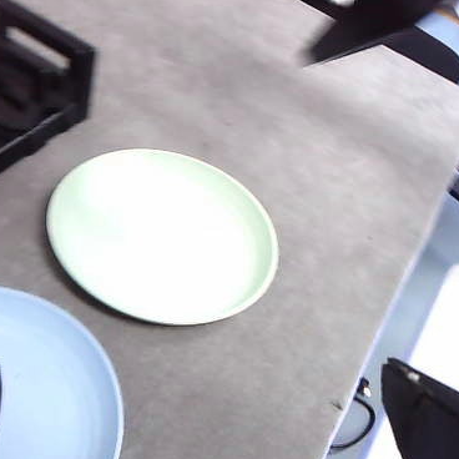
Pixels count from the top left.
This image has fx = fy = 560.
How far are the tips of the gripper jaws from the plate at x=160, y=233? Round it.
~39 centimeters.

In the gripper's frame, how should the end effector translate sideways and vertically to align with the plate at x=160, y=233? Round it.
Left 3 centimeters and down 8 centimeters.

